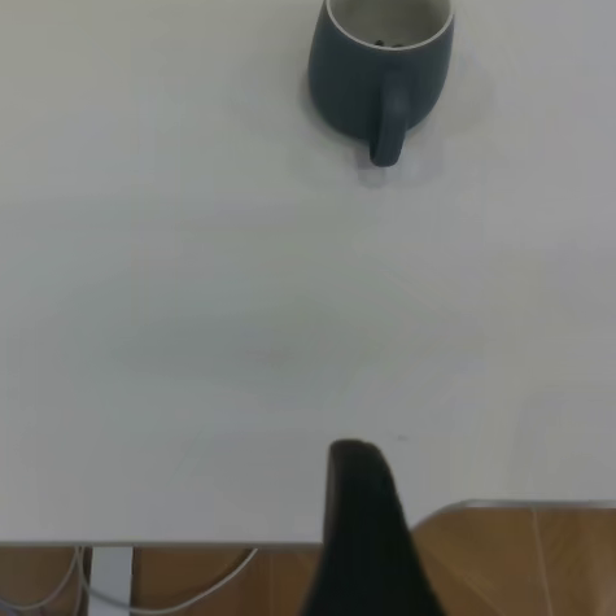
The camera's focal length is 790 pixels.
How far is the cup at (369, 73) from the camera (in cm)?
52.7
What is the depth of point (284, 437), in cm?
47.7
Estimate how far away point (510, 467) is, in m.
0.47
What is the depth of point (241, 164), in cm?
55.9
